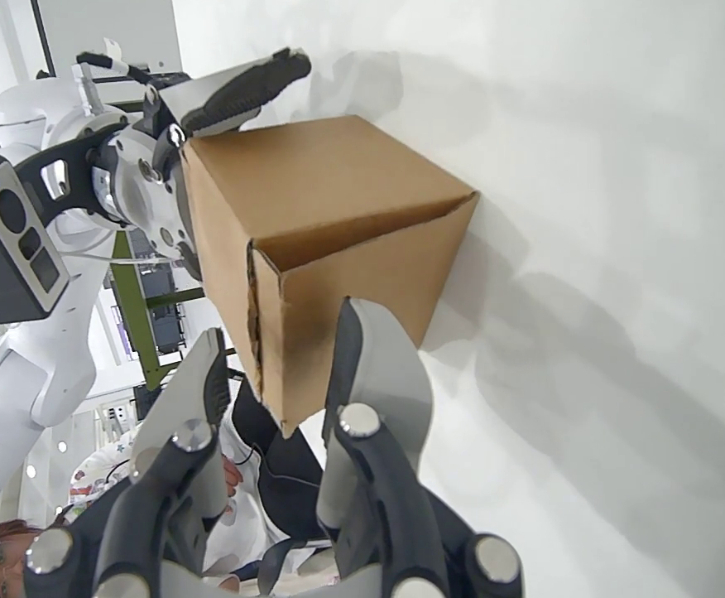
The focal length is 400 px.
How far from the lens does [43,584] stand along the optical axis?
0.05 m

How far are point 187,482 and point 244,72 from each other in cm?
13.4

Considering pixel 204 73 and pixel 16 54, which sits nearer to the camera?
pixel 204 73

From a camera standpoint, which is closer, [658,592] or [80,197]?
[658,592]

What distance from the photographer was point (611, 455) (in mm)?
120

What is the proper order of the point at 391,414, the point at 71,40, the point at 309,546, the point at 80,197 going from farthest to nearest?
the point at 71,40, the point at 309,546, the point at 80,197, the point at 391,414

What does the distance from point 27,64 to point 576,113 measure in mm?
6600

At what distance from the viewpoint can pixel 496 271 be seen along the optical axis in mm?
142

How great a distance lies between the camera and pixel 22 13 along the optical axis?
4001 millimetres

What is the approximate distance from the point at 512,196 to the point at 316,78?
5.30 inches

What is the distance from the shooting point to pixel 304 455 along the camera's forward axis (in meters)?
0.71

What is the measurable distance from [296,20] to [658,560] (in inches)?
10.55

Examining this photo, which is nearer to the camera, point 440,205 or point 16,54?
point 440,205

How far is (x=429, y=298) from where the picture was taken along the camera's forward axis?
6.52 inches

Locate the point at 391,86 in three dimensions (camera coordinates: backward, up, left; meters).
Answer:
(-0.164, 0.084, -0.011)

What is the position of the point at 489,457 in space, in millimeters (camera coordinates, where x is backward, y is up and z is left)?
(-168, -65, -52)

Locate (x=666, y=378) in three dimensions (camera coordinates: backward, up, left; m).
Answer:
(-0.103, -0.019, -0.073)

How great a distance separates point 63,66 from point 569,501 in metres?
1.62

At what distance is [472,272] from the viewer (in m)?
0.15

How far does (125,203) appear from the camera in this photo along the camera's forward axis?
0.664ft

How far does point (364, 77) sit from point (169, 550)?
0.18 m

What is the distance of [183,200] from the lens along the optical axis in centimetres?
18.8

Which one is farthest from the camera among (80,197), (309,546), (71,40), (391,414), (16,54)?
(16,54)
